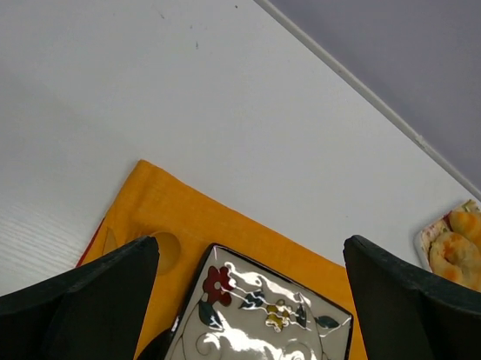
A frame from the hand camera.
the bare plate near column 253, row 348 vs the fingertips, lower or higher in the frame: lower
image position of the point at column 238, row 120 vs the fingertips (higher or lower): higher
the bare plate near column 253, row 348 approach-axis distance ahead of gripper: 2.5 centimetres
